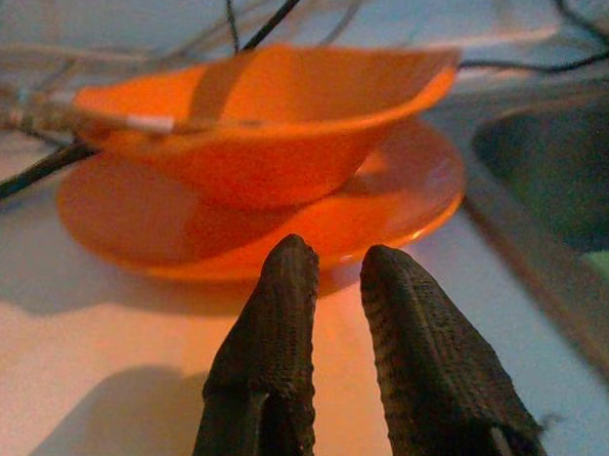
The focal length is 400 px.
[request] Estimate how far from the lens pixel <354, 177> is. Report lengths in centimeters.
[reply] 21.7 cm, roughly.
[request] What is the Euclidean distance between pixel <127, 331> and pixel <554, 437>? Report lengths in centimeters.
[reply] Somewhere around 15.1 cm.
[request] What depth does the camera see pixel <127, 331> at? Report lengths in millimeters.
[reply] About 159 mm from the camera.
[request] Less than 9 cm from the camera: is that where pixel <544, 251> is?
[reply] No.
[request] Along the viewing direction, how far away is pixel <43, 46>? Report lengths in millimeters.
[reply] Looks like 356 mm.
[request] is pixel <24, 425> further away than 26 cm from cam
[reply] No.
